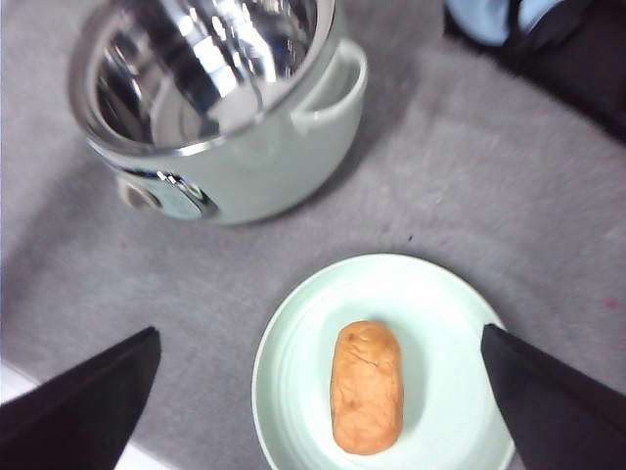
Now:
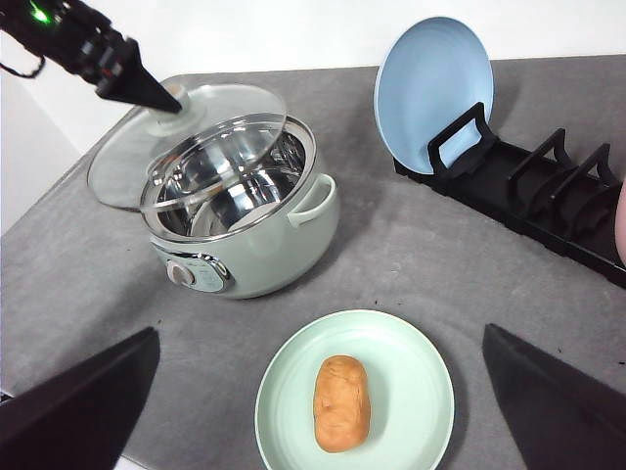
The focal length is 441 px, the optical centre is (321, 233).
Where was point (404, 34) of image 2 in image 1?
out of view
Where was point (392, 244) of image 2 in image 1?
[436, 151]
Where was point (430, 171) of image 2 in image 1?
[501, 37]
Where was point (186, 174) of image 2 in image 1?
[131, 38]
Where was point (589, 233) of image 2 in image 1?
out of view
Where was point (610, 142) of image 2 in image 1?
out of view
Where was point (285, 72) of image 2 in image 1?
out of view
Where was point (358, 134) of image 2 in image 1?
out of view
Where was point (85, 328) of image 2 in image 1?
[31, 246]
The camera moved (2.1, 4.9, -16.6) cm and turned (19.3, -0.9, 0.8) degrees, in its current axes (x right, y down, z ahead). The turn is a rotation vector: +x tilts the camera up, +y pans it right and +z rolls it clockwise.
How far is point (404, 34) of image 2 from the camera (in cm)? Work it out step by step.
Same point in image 1: out of view, so can't triangulate
Depth by eye ≈ 54.7 cm
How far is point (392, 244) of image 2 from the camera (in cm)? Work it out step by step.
Same point in image 1: (436, 151)
Lens distortion: small
With the camera's turn undone = (436, 151) rotated by (-19.3, 0.9, -0.8) degrees = (443, 299)
Shift in y = 299 - 244 = 55 px
Pixels from centre = 299 - 233 = 66 px
Depth = (focal length · move down - pixels from centre · move ahead) / shift = (441 · 4.9 - 66 · (-16.6)) / 55 = (2160.9 - (-1095.6)) / 55 = 3256.5 / 55 = 59.2 cm
